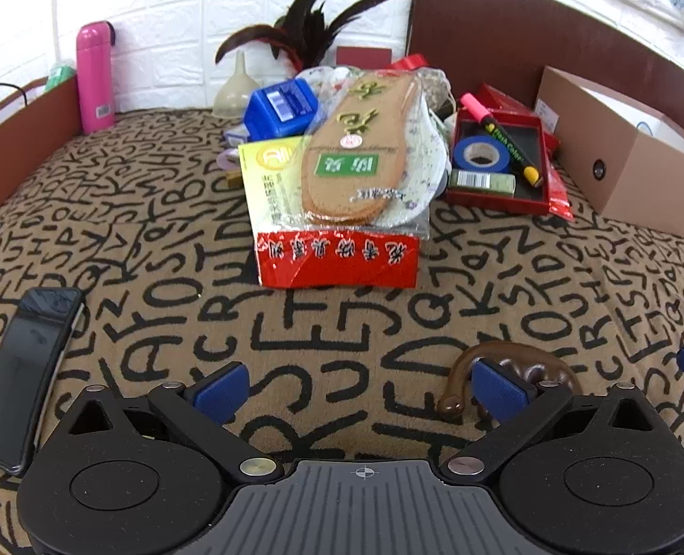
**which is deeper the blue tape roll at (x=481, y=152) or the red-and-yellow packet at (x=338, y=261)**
the blue tape roll

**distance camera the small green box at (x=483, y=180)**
approx. 295 mm

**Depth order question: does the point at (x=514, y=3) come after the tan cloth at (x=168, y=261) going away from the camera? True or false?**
true

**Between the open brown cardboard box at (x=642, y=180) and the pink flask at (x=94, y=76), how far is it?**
approx. 778 mm

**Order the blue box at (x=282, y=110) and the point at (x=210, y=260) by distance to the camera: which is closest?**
the point at (x=210, y=260)

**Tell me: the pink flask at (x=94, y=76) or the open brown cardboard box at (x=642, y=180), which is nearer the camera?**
the open brown cardboard box

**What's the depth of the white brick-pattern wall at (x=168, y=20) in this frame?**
approx. 405 mm

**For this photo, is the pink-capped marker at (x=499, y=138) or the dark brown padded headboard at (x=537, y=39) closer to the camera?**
the pink-capped marker

